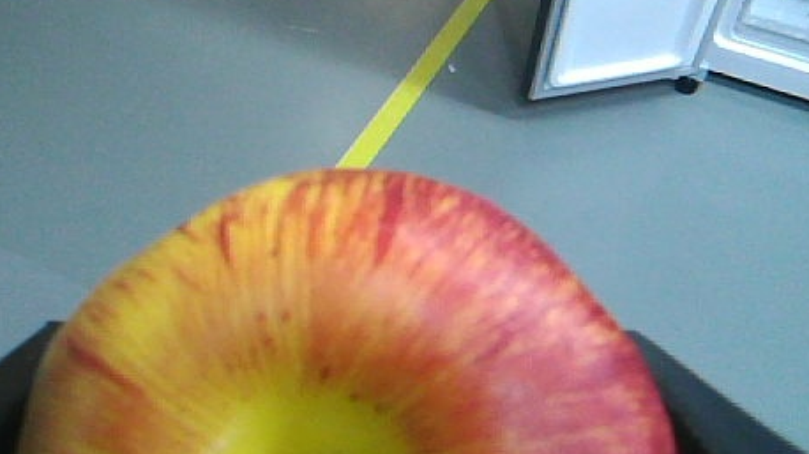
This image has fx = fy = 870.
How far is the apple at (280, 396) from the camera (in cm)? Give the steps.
True size: about 6.5 cm
Opposite edges: (30, 396), (657, 396)
Apparent size = 657 - 30 = 627 px
Depth = focal length * true size / apparent size = 870 * 6.5 / 627 = 9.0 cm
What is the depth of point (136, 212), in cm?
158.9
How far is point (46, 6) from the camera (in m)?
2.054
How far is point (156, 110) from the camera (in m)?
1.794
